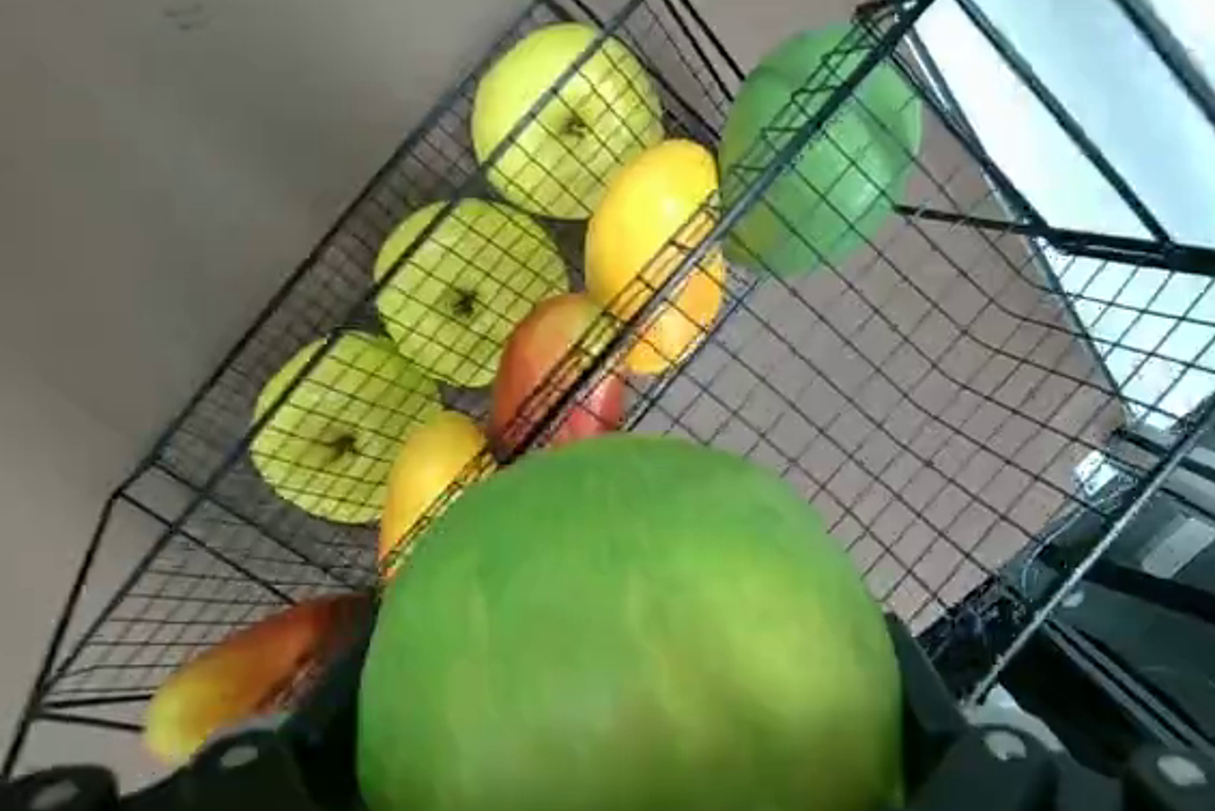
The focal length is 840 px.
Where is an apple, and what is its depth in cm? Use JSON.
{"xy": [626, 652], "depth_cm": 9.8}
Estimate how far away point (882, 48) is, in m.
0.189
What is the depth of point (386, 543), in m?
0.378
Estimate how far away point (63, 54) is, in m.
0.480
